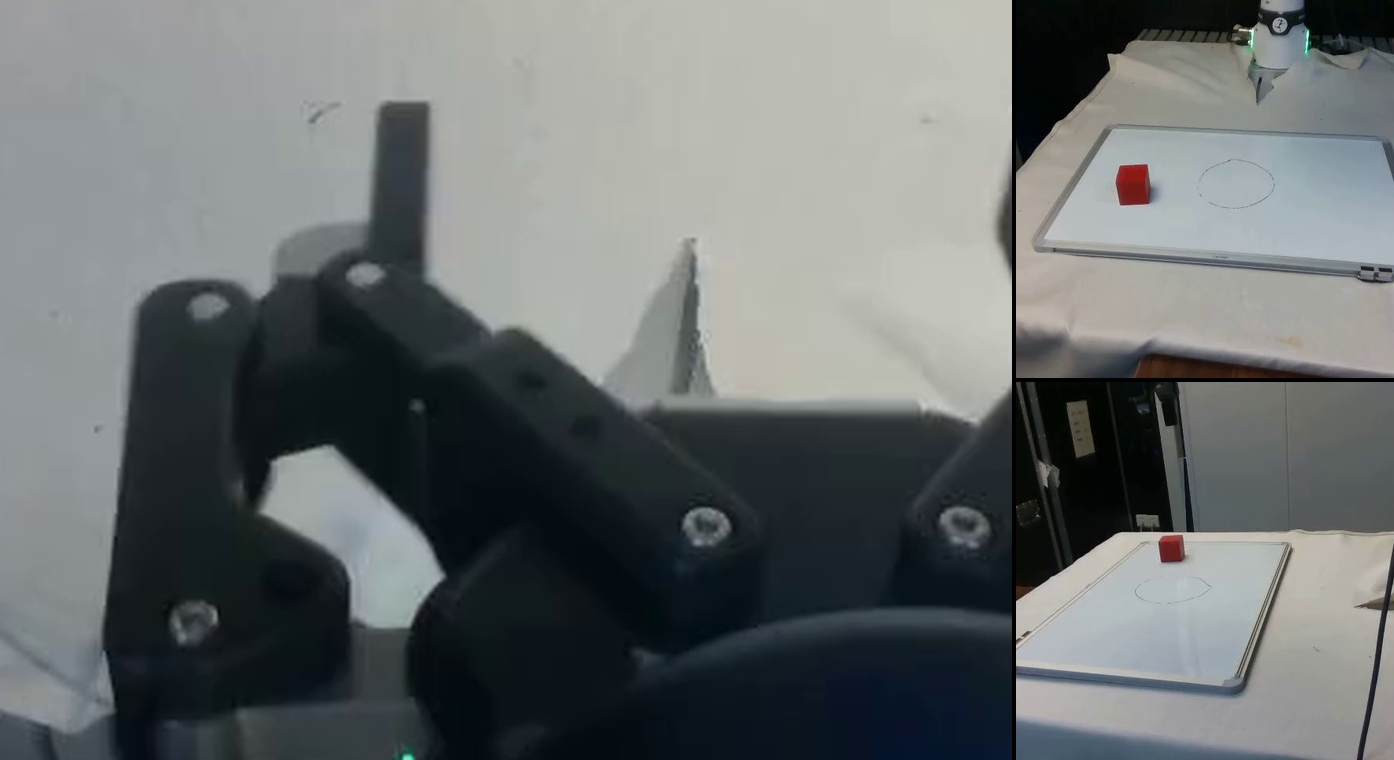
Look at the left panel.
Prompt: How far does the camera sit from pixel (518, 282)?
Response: Roughly 70.5 centimetres

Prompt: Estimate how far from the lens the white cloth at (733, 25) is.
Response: Roughly 60.8 centimetres

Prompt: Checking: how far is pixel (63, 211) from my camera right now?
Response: Roughly 68.7 centimetres

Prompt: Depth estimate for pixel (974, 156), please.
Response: Roughly 64.8 centimetres

